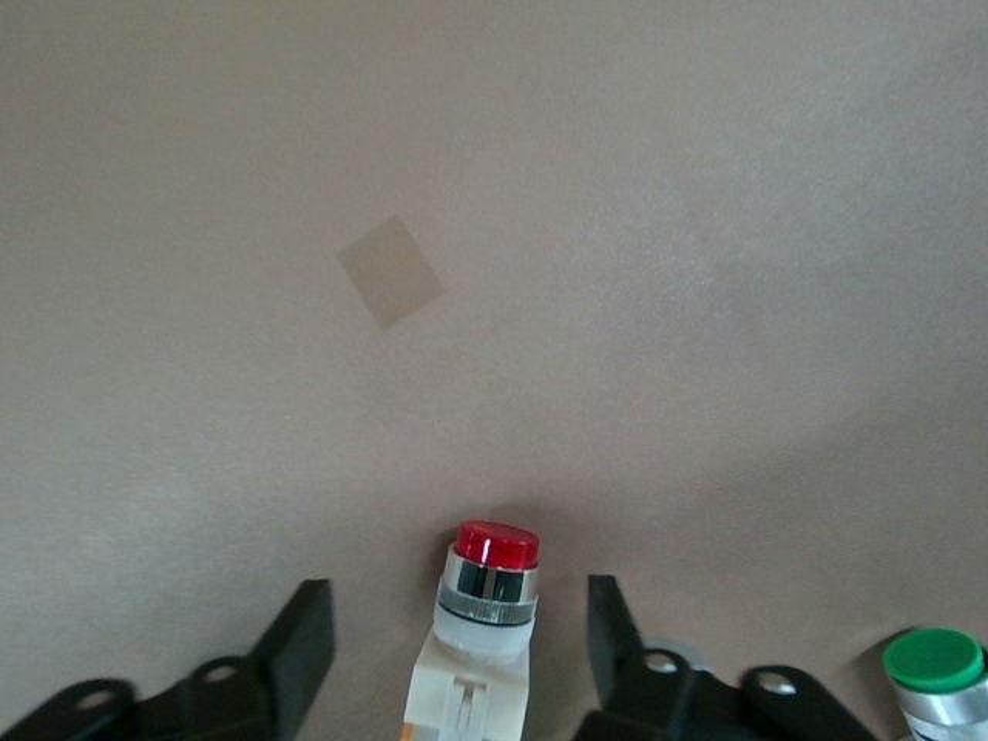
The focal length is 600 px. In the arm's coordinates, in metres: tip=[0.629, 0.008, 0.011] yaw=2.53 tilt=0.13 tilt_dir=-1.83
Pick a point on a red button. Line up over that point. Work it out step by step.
Red button: pixel (480, 633)
Spot straight below the gripper: (461, 603)
Offset right in the image ≈ 0.006 m
Offset up in the image ≈ -0.005 m
Image right, in the arm's axes = (cos(yaw), sin(yaw)) = (cos(2.53), sin(2.53)) = (-0.819, 0.574)
Image up, in the arm's axes = (-sin(yaw), cos(yaw)) = (-0.574, -0.819)
Move = offset right × image right + offset up × image up = 0.006 × (-0.819, 0.574) + (-0.005) × (-0.574, -0.819) = (-0.002, 0.008) m
Target = tip + move = (0.629, 0.008) + (-0.002, 0.008) = (0.627, 0.016) m
Distance to move = √((-0.002)² + 0.008²) = 0.008 m
Lined up to begin with (within 0.02 m)? 0.008 < 0.02, so yes
